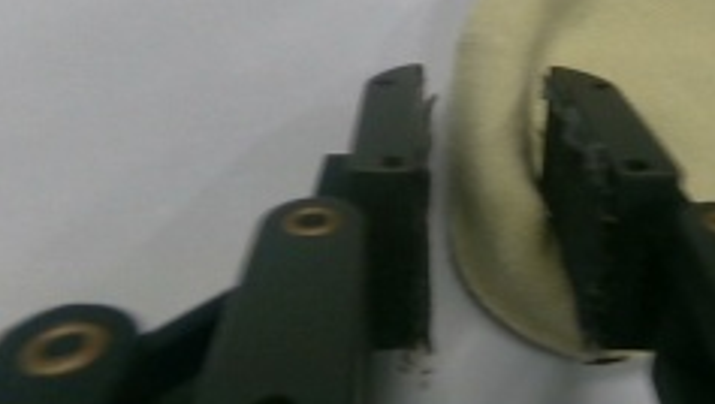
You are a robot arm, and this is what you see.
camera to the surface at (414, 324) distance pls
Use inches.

About 3.1 inches

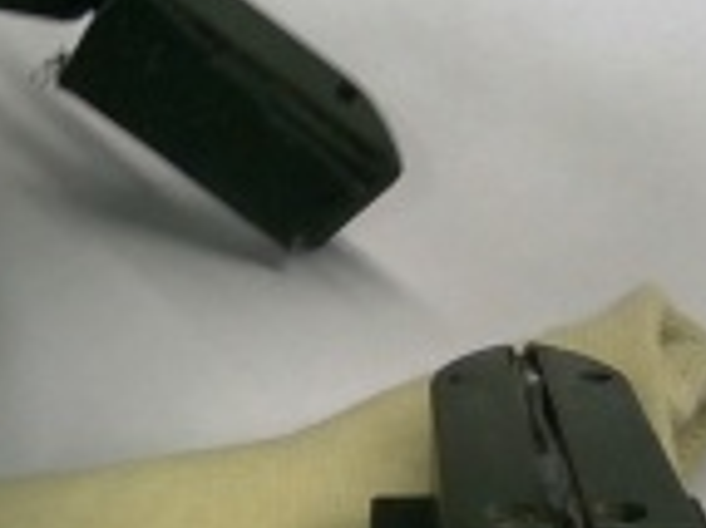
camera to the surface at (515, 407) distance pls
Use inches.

About 3.4 inches

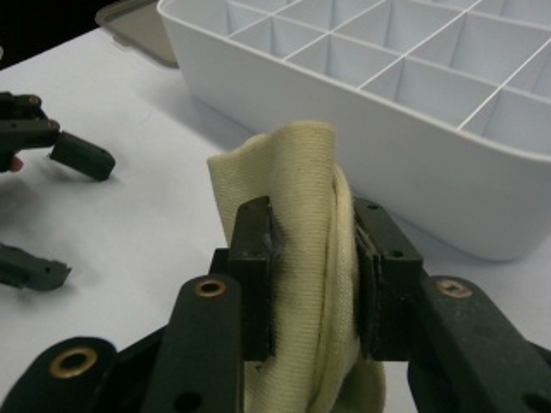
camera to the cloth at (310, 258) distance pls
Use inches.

About 3.3 inches

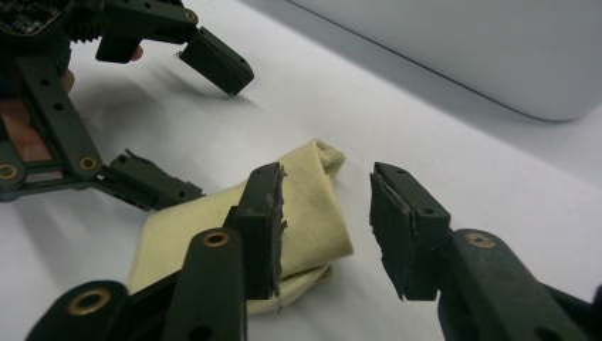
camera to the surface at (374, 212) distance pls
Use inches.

About 3.8 inches

